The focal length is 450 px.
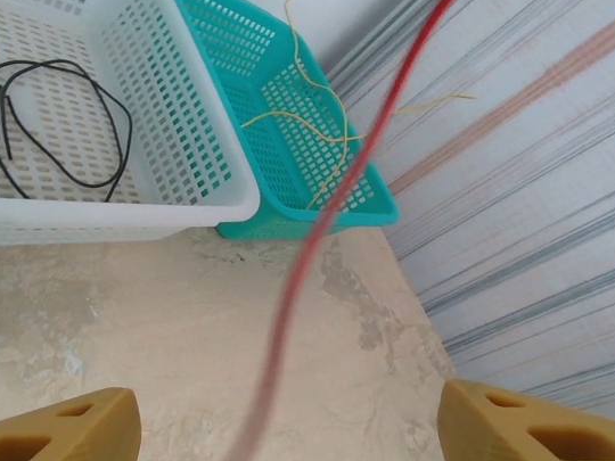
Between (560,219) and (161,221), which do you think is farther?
(560,219)

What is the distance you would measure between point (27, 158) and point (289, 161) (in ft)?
1.23

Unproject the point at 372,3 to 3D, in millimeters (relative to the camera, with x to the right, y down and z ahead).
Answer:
(122, -424, 844)

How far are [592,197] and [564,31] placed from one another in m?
0.25

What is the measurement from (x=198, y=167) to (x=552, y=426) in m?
0.38

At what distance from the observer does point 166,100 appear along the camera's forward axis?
17.13 inches

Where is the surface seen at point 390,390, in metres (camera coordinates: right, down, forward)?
(0.103, 0.201, 0.556)

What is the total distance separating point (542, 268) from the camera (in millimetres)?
708

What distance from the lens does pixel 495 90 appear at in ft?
2.46

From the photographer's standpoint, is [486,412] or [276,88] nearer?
[486,412]

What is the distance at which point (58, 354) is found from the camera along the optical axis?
11.68 inches

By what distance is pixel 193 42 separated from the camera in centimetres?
44.0

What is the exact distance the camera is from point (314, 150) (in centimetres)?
65.3

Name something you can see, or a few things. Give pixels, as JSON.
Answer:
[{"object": "blurred red cable", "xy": [318, 229]}]

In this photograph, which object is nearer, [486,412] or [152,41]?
[486,412]

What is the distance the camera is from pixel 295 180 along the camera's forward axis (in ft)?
2.14

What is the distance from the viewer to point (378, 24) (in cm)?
83.9

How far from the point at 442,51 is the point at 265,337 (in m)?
0.61
